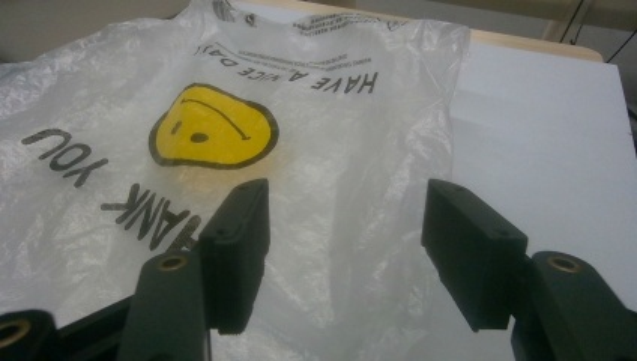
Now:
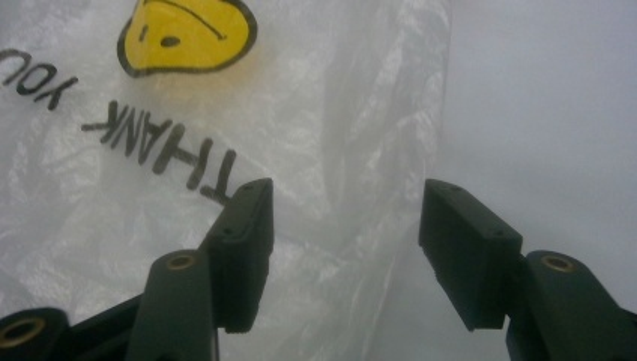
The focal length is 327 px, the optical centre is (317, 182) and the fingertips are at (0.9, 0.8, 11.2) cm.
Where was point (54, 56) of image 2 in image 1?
[92, 138]
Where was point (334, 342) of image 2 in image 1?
out of view
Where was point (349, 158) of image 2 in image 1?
[356, 267]
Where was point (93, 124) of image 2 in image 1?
[113, 204]
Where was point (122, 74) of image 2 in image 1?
[149, 160]
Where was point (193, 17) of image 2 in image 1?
[222, 118]
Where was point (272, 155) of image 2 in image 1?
[281, 256]
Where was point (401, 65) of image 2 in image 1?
[409, 184]
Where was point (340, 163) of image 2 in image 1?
[347, 270]
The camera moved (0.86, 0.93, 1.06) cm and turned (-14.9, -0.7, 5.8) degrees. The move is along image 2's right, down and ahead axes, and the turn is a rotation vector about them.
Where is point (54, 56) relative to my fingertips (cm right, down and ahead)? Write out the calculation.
Same point in image 1: (92, 138)
Lens distortion: small
With the camera's turn undone = (92, 138) rotated by (14.9, 0.7, -5.8) degrees = (76, 72)
Parallax in x = 76 − 54 = 22 px
Pixels from centre = 76 − 317 = -241 px
Depth = (focal length × move right − pixels from centre × move ahead) ÷ parallax = (327 × 0.86 − (-241) × 1.06) ÷ 22 = (281.22 − (-255.46)) ÷ 22 = 536.68 ÷ 22 = 24.4 cm
Right of the camera ≈ -19.8 cm
Down from the camera ≈ -9.5 cm
Offset = (right, down, depth) − fingertips = (-19.8, -9.5, 24.4) − (0.9, 0.8, 11.2) = (-20.7, -10.3, 13.2) cm
Would the fingertips close on that exact spot? no
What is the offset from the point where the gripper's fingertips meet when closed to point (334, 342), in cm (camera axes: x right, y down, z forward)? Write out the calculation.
Same point in image 1: out of view, so can't triangulate
Depth ≈ 14.0 cm
Right of the camera = (x − centre x) × depth ÷ focal length = (334 − 317) × 14.0 ÷ 327 = 0.7 cm
Down from the camera = (y − centre y) × depth ÷ focal length = (342 − 182) × 14.0 ÷ 327 = 6.9 cm
Offset = (right, down, depth) − fingertips = (0.7, 6.9, 14.0) − (0.9, 0.8, 11.2) = (-0.2, 6.1, 2.8) cm
Would the fingertips close on that exact spot? no
